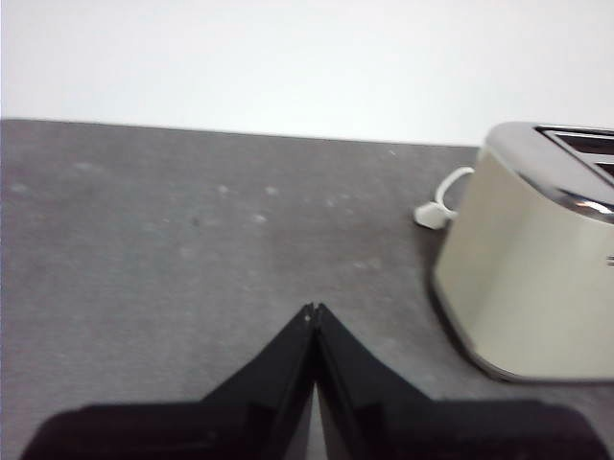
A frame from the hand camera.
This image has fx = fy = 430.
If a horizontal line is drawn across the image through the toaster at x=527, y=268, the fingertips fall below it.
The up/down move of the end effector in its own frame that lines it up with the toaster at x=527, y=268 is 6.3 centimetres down.
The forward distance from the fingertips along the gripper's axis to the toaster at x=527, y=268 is 17.7 centimetres.
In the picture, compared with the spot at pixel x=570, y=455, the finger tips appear higher.
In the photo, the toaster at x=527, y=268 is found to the right of the gripper.
